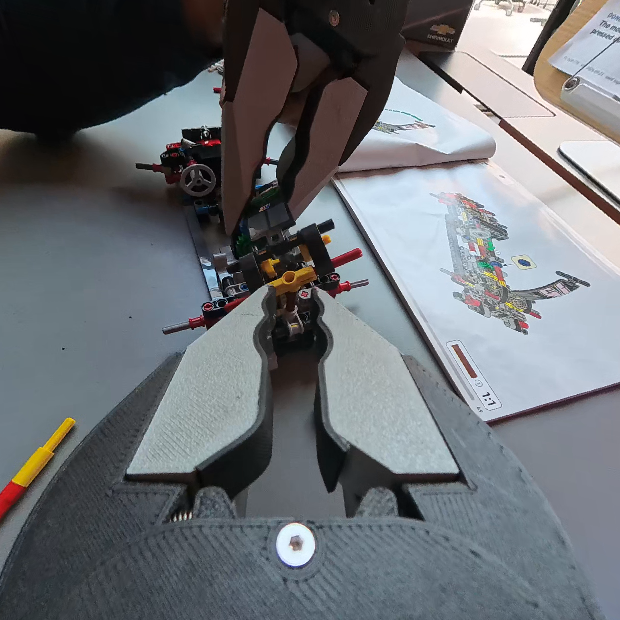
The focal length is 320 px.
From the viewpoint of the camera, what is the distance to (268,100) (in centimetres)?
16.3

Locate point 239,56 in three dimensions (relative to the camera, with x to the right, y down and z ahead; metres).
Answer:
(-0.033, -0.116, 0.153)

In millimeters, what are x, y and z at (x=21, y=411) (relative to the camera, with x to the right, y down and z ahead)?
(-151, 54, 159)

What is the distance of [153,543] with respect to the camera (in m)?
0.047

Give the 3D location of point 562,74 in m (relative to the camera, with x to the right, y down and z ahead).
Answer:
(0.253, -0.236, 0.351)

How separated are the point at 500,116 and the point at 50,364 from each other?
0.581 m

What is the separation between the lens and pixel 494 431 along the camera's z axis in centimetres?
18.6

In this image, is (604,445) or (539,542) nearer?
(539,542)

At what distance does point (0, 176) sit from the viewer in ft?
0.892

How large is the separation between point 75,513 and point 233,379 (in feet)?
0.136

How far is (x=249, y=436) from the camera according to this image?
6.9 centimetres

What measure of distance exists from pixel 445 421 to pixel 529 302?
21.9 centimetres

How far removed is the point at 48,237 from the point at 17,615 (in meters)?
0.266

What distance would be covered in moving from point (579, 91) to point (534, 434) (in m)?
0.328

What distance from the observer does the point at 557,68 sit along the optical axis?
35.2 centimetres

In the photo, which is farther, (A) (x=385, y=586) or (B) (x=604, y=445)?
(B) (x=604, y=445)

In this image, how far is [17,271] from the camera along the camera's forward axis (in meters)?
0.213

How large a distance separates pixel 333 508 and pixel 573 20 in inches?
19.70

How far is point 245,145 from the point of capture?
0.165 metres

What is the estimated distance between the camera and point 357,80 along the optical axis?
7.16 inches
